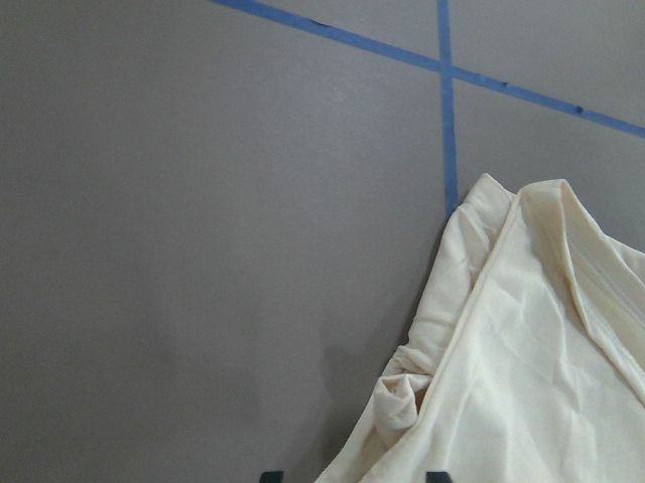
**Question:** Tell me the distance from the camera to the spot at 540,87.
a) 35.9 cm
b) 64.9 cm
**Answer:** a)

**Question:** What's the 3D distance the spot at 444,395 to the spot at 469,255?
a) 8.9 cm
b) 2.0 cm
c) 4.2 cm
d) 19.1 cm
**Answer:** a)

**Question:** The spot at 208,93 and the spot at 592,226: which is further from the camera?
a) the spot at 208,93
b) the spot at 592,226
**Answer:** b)

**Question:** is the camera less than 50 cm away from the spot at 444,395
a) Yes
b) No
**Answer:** a)

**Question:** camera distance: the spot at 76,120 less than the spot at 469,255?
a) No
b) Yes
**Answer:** b)

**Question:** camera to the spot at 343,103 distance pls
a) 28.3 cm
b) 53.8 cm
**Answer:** a)

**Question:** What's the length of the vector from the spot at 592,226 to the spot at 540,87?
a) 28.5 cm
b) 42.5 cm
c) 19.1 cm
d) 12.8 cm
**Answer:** d)

